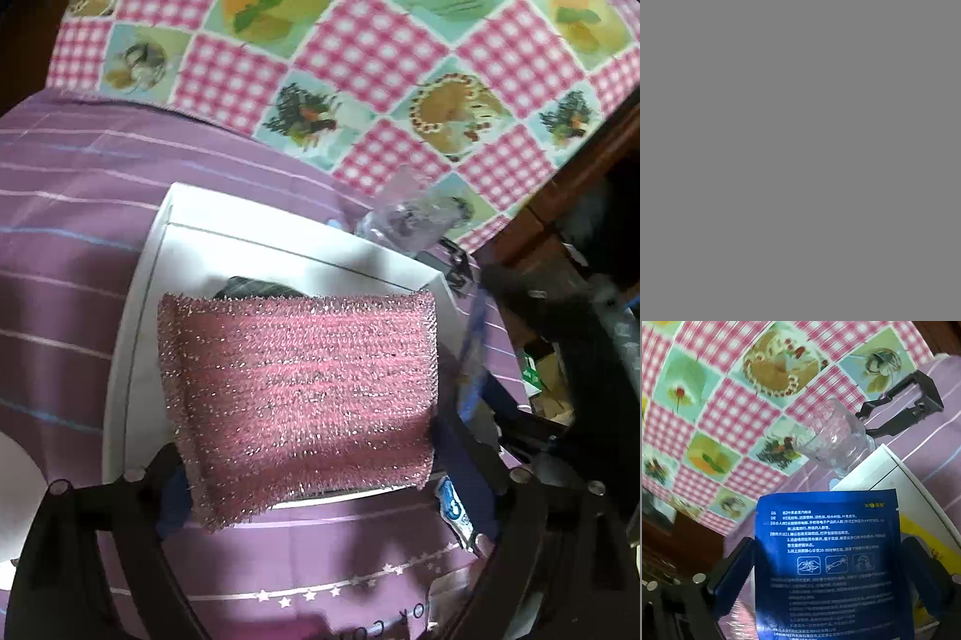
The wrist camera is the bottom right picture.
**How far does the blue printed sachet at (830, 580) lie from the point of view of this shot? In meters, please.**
0.096

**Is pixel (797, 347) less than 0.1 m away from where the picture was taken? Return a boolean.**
false

